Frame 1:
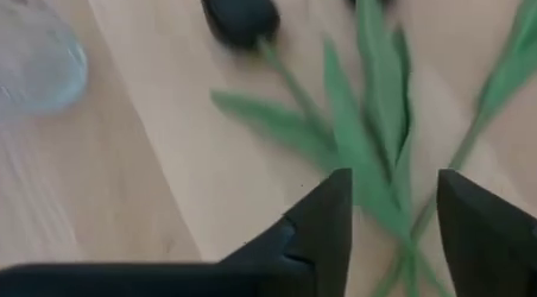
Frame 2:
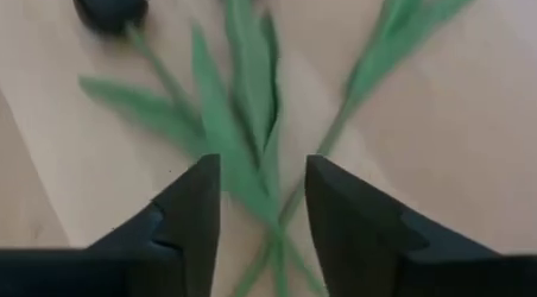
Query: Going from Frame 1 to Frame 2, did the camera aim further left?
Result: No.
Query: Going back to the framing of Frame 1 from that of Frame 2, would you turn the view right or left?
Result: Left.
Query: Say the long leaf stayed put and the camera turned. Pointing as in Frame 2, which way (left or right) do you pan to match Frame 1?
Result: Left.
